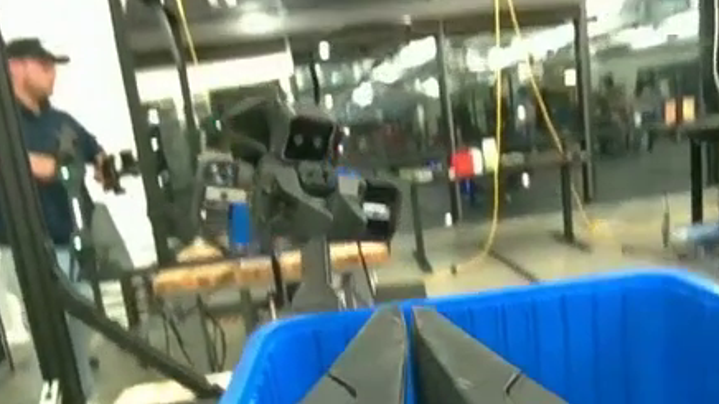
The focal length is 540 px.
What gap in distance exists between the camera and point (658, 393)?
0.536 metres

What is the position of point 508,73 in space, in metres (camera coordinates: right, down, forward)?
(1.351, -1.158, 4.911)

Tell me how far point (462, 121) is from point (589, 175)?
1335mm

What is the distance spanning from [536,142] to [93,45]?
12.120 feet

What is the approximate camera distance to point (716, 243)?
376.4 centimetres

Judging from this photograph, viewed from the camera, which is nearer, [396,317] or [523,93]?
[396,317]

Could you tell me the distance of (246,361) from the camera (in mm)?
454

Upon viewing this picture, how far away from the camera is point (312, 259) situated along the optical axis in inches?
31.17

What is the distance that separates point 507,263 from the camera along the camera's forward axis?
444.2 cm

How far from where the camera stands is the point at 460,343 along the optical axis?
0.275 ft

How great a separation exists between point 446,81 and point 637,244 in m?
2.134

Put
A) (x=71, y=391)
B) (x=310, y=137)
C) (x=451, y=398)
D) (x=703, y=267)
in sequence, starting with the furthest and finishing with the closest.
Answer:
(x=703, y=267) → (x=71, y=391) → (x=310, y=137) → (x=451, y=398)

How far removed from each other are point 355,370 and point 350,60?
4.910m

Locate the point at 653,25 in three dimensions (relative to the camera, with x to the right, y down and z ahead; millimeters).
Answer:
(2683, -1605, 4925)

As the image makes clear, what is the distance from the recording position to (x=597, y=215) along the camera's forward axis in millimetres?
5168

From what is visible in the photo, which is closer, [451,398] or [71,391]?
[451,398]

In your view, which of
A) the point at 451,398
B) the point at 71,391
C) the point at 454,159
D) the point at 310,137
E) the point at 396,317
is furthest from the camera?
the point at 454,159

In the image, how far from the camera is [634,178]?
507.0 cm

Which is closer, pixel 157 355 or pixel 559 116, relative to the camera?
pixel 157 355

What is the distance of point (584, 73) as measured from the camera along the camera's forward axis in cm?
495.0

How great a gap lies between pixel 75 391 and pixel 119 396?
6.81 inches

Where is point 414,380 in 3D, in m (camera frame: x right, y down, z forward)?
(0.010, 0.031, 0.091)

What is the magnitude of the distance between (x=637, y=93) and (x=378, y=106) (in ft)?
7.936
